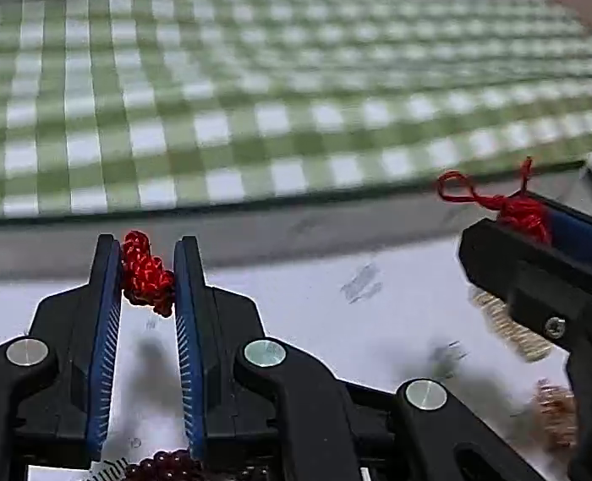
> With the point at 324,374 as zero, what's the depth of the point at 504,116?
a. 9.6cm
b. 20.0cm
b.
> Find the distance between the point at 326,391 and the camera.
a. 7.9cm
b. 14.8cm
a.
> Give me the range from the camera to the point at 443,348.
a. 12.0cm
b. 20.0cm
b.
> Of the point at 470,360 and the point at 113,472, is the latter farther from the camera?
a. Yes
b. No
b.
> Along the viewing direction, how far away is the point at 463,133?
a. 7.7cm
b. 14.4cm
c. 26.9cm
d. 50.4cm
c.
